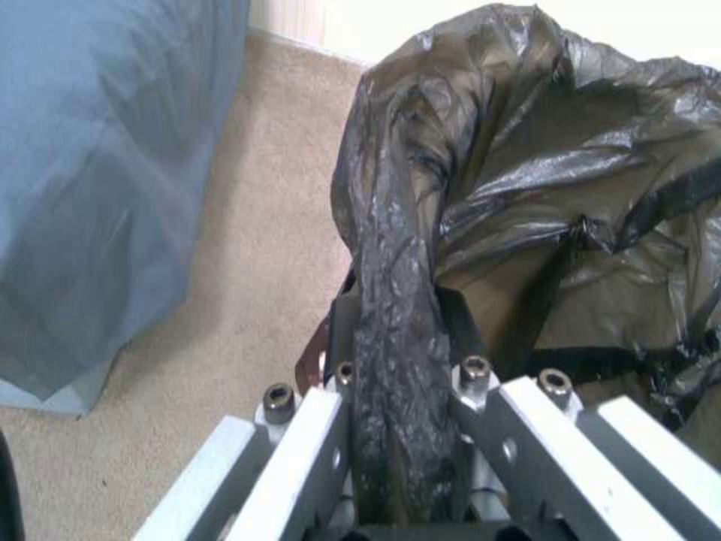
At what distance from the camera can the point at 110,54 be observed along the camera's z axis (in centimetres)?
28.9

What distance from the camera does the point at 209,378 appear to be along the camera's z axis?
478 mm

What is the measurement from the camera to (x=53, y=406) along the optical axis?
0.422m

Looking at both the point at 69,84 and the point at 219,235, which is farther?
the point at 219,235

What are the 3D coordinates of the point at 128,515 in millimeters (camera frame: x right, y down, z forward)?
(-252, 201, 401)

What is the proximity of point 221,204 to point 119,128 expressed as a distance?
12.54 inches

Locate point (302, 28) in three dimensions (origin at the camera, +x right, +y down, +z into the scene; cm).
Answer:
(-13.5, -44.8, 89.5)

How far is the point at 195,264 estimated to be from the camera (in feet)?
1.798

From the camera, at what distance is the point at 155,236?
0.340 meters

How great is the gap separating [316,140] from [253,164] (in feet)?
0.452

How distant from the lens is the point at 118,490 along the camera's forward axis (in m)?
0.408

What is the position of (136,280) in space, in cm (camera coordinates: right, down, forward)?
(-20.9, 0.6, 34.5)

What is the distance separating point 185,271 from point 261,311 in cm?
16.1

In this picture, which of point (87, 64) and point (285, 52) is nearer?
point (87, 64)

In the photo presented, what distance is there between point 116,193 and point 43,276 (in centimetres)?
6.7

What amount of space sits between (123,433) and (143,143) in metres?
0.271

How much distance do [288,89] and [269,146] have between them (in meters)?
0.150

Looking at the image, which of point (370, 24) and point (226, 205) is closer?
point (226, 205)

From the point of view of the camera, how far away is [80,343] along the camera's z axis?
1.055 feet

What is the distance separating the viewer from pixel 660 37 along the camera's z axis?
0.883 m

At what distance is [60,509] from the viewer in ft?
1.286

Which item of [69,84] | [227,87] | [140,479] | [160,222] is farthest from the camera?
[227,87]

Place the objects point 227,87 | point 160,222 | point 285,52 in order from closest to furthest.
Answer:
1. point 160,222
2. point 227,87
3. point 285,52
